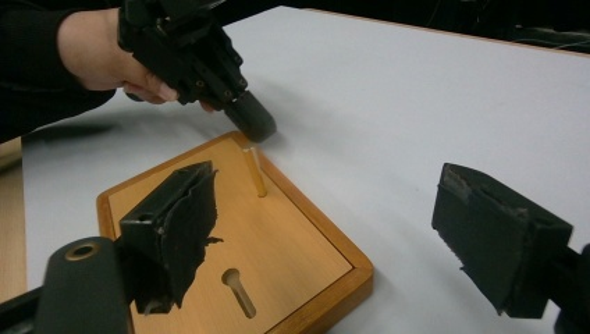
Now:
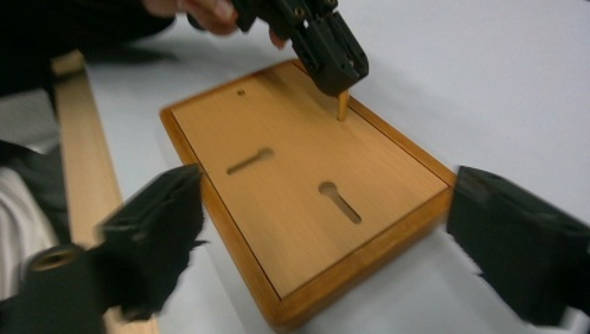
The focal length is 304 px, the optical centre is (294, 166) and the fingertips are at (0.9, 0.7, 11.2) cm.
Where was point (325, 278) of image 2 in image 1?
out of view
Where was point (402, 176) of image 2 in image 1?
[308, 257]
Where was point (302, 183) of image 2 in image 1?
[209, 272]
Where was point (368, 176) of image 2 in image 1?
[273, 258]
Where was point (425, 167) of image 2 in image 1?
[332, 245]
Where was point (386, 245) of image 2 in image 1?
out of view
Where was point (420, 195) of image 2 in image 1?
[322, 280]
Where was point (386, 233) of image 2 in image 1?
[278, 327]
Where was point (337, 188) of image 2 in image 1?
[240, 276]
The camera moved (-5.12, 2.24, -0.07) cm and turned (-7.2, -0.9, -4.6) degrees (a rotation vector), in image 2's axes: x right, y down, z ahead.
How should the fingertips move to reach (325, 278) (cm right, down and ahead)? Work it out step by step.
Same point in image 1: out of view, so can't triangulate
Estimated depth ≈ 13.0 cm
Right of the camera = (x - centre x) · depth / focal length = (325 - 294) · 13.0 / 304 = 1.3 cm
Down from the camera = (y - centre y) · depth / focal length = (278 - 166) · 13.0 / 304 = 4.8 cm
Offset = (right, down, depth) - fingertips = (1.3, 4.8, 13.0) - (0.9, 0.7, 11.2) = (0.4, 4.1, 1.8) cm
If I closed now, would that point be between the fingertips? no
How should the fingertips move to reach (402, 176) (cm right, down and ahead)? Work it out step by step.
Same point in image 1: (308, 257)
Lens distortion: small
With the camera's turn undone = (308, 257) rotated by (7.2, 0.9, 4.6) degrees = (307, 218)
Disparity in x = 307 - 402 = -95 px
Pixels from centre = 307 - 294 = 13 px
Depth = (focal length · move right - pixels from centre · move ahead) / disparity = (304 · (-5.12) - 13 · (-0.07)) / (-95) = (-1556.48 - (-0.91)) / (-95) = -1555.57 / (-95) = 16.4 cm
Right of the camera = (x - centre x) · depth / focal length = (402 - 294) · 16.4 / 304 = 5.8 cm
Down from the camera = (y - centre y) · depth / focal length = (176 - 166) · 16.4 / 304 = 0.5 cm
Offset = (right, down, depth) - fingertips = (5.8, 0.5, 16.4) - (0.9, 0.7, 11.2) = (4.9, -0.2, 5.2) cm
If I closed now, would that point be between the fingertips? no
